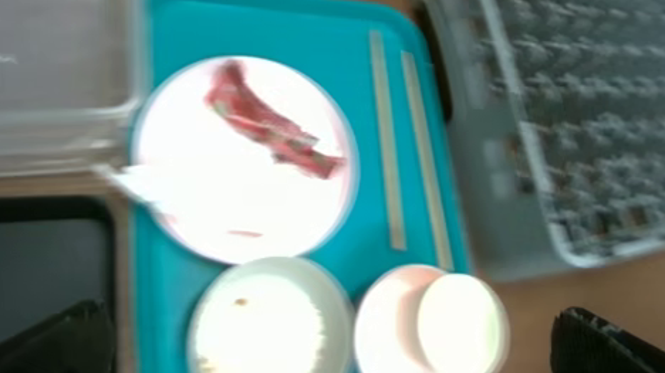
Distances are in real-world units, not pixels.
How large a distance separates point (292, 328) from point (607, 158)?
449 mm

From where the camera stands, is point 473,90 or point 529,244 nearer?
point 529,244

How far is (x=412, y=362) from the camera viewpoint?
14.30 inches

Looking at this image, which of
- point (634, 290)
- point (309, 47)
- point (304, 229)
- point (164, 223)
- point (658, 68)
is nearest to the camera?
point (164, 223)

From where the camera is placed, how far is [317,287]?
38.6cm

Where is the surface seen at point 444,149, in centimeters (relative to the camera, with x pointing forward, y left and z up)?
(49.2, -11.9, 4.0)

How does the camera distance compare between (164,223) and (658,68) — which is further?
(658,68)

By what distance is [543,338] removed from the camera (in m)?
0.494

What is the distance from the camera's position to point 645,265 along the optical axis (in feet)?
1.899

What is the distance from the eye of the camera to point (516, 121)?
1.385ft

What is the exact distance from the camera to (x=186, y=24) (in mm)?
422

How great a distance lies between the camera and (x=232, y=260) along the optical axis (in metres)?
0.369

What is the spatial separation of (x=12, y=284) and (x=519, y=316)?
456 millimetres

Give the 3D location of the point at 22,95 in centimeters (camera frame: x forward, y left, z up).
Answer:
(35.2, 24.0, 7.0)

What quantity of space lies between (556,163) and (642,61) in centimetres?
22.1

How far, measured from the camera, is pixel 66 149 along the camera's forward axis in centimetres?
35.0

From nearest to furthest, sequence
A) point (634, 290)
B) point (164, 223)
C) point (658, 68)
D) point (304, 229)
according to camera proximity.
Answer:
point (164, 223), point (304, 229), point (634, 290), point (658, 68)

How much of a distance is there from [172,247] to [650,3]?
71.7 cm

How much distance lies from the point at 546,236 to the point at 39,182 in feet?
1.362

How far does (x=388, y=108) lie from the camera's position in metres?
0.483

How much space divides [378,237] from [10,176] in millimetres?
304

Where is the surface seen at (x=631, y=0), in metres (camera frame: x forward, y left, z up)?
(0.631, -0.423, 0.263)

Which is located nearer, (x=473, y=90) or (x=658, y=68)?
(x=473, y=90)
